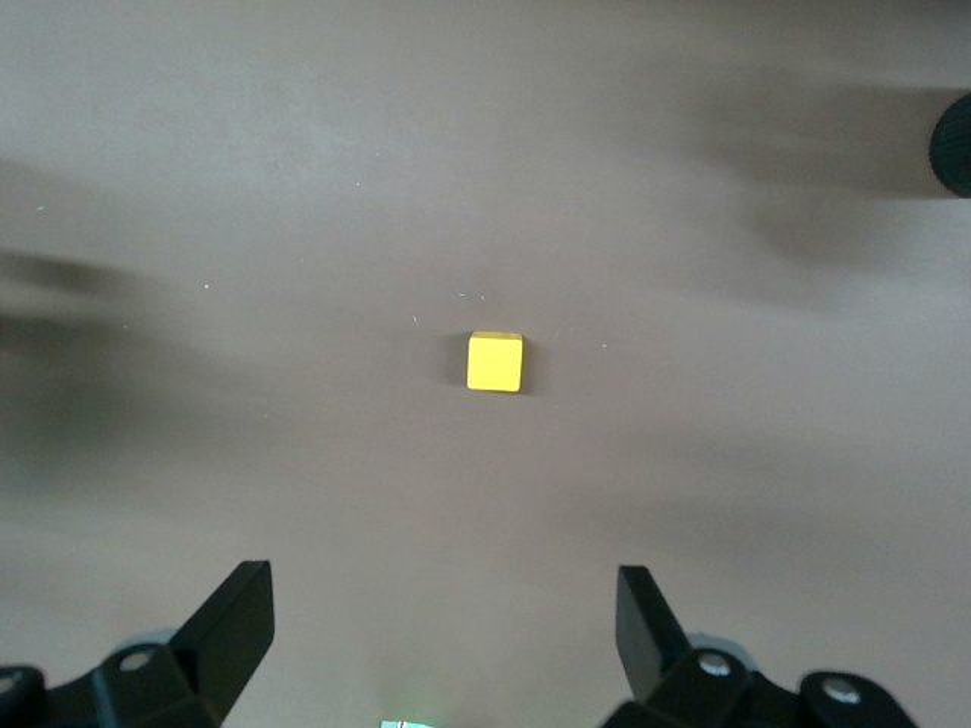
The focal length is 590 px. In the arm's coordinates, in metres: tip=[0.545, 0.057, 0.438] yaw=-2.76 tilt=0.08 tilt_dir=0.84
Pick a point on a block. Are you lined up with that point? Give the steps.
Block: pixel (495, 360)
Where the gripper would land: (503, 366)
Gap right in the picture ≈ -0.008 m
Gap up in the picture ≈ 0.007 m
Picture right, in the arm's axes = (cos(yaw), sin(yaw)) = (cos(-2.76), sin(-2.76)) = (-0.928, -0.372)
Picture up, in the arm's axes = (-sin(yaw), cos(yaw)) = (0.372, -0.928)
Move = gap right × picture right + gap up × picture up = -0.008 × (-0.928, -0.372) + 0.007 × (0.372, -0.928) = (0.010, -0.004) m
Goal = tip + move = (0.545, 0.057) + (0.010, -0.004) = (0.555, 0.053) m
Distance to move = √(0.010² + (-0.004)²) = 0.011 m
Lined up (within 0.02 m)? 0.011 < 0.02, so yes
